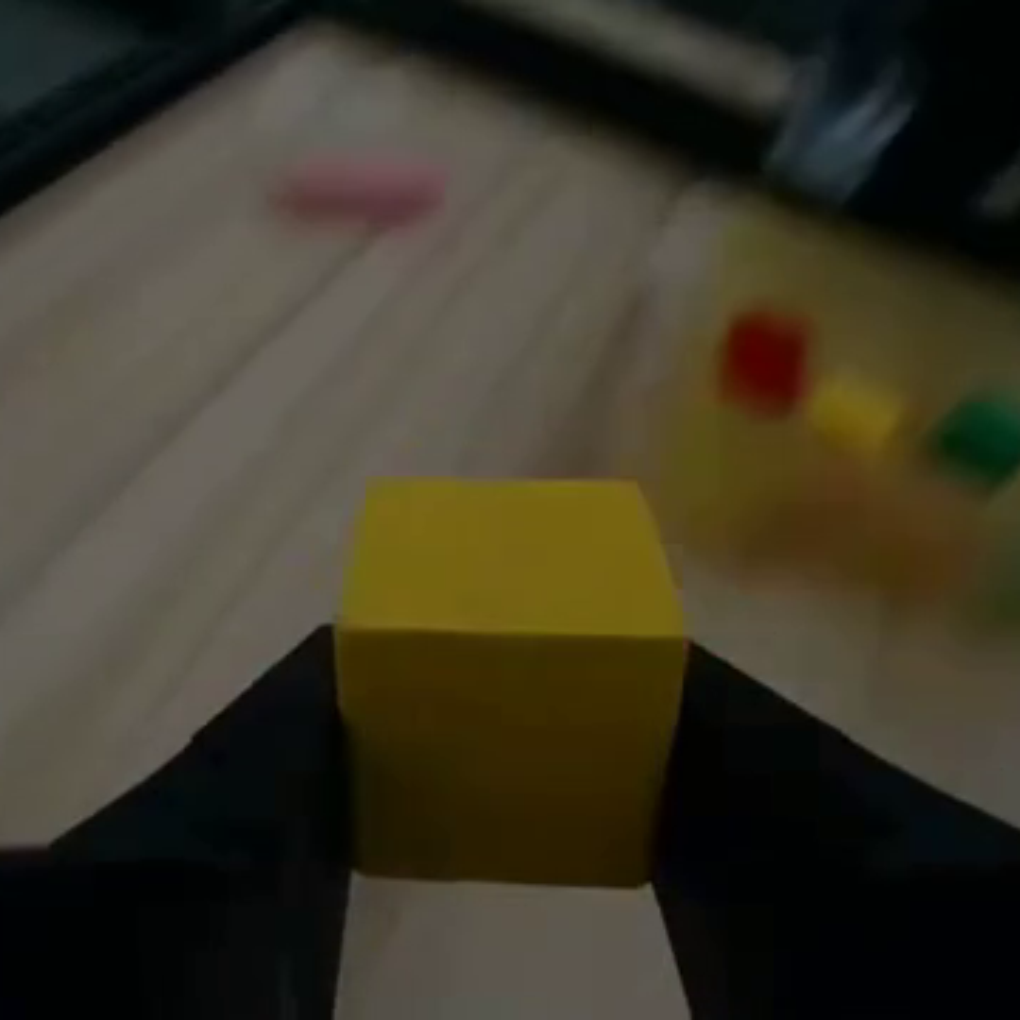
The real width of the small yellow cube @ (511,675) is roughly 0.030m.
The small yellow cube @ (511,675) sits 0.081m from the camera.
